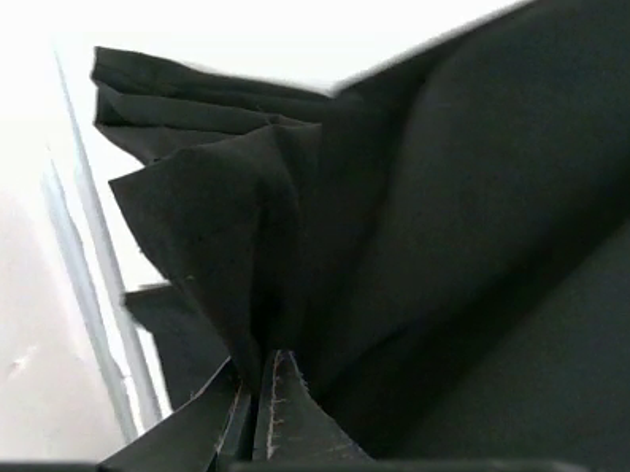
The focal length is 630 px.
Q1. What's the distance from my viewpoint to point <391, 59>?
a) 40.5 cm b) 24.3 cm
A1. b)

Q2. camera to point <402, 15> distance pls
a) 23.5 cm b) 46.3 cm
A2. a)

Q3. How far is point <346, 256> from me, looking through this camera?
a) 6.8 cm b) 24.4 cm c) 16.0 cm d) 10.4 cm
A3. b)

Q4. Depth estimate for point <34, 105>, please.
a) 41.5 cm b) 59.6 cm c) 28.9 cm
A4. c)

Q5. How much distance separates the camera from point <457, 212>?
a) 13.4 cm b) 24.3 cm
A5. b)

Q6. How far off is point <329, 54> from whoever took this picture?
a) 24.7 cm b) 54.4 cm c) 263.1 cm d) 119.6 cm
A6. a)

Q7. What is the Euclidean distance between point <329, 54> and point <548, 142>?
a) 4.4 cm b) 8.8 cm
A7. b)

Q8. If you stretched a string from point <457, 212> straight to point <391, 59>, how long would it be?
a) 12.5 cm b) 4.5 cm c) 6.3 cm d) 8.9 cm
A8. c)

